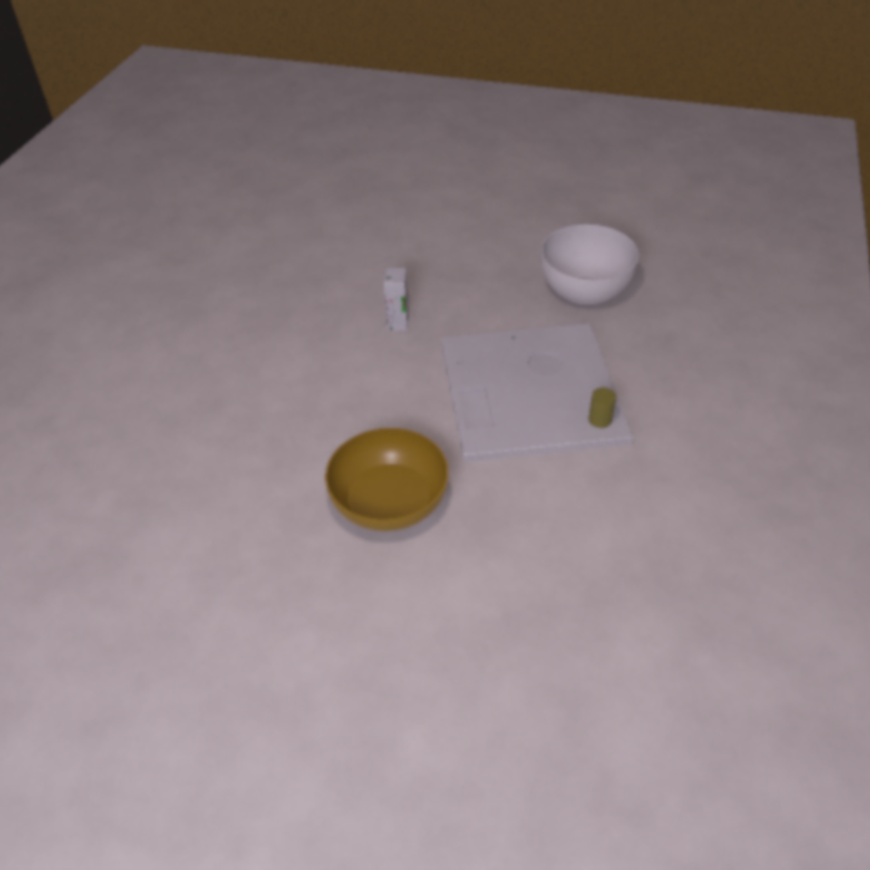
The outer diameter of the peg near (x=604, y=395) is 2.3 cm.
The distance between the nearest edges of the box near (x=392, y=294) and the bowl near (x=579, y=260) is 15.1 cm.
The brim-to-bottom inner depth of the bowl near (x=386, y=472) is 3.1 cm.
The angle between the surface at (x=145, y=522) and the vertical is 90°.
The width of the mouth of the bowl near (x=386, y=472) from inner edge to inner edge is 10.5 cm.
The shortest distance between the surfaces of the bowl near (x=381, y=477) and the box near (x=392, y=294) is 18.2 cm.
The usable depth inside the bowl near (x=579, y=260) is 5.4 cm.
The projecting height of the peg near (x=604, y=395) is 3.2 cm.
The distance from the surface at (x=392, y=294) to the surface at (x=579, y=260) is 23.7 cm.
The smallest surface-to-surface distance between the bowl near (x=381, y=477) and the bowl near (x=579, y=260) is 26.1 cm.
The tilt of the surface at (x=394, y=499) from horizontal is 0°.
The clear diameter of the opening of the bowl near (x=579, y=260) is 10.3 cm.
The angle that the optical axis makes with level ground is 46°.
